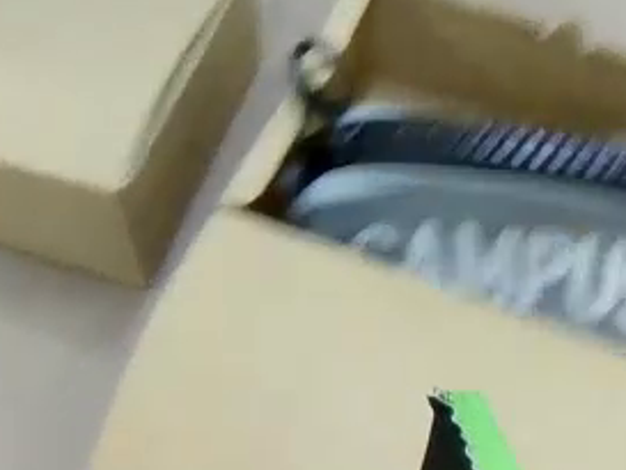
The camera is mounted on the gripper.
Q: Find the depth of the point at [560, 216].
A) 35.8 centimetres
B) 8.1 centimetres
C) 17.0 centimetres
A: A
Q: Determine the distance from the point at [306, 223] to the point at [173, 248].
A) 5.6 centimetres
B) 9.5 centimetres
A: B
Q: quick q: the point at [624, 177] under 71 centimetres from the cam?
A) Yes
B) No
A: A
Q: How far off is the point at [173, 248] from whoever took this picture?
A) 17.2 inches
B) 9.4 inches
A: A
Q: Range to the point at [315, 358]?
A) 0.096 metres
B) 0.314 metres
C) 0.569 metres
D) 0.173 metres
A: B
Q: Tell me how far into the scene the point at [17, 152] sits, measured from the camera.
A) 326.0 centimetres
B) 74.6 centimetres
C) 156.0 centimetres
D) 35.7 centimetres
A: D
